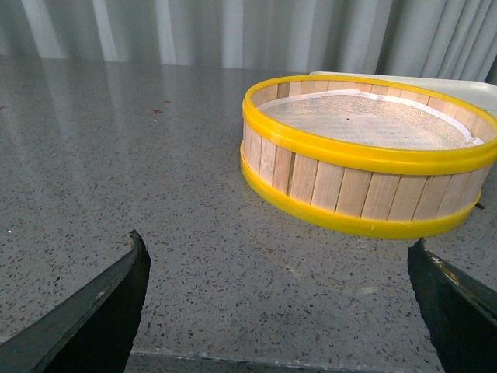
> Check the distance from my fingertips to the yellow-rimmed steamer basket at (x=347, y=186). Roughly is fine. Spell it out.
one hundred twenty-four millimetres
